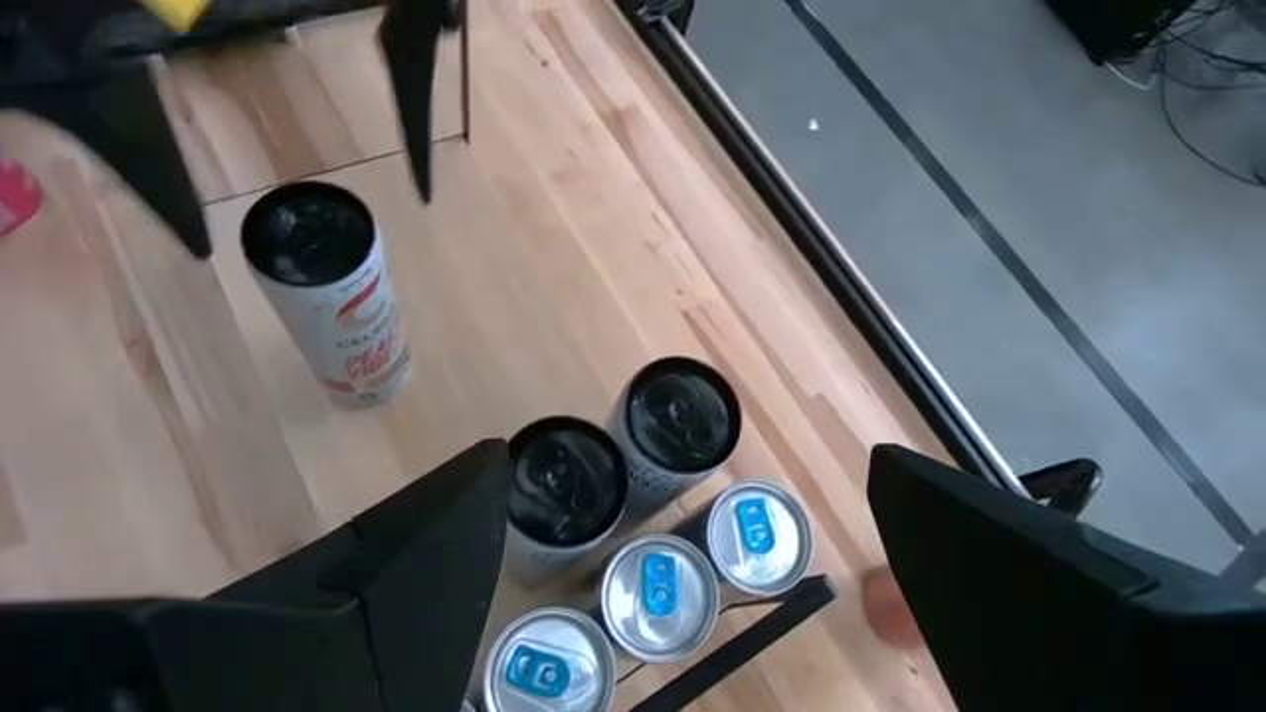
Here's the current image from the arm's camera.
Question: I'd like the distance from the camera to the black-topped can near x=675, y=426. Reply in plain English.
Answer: Measured from the camera, the black-topped can near x=675, y=426 is 284 millimetres away.

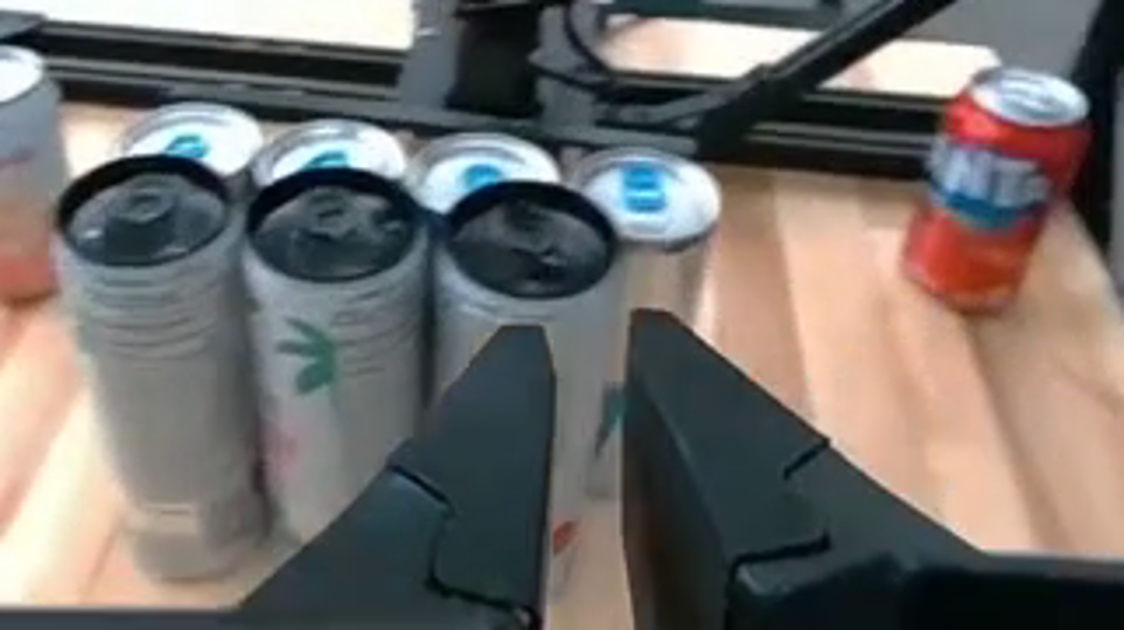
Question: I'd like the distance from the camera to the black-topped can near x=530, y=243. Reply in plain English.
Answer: Measured from the camera, the black-topped can near x=530, y=243 is 342 millimetres away.

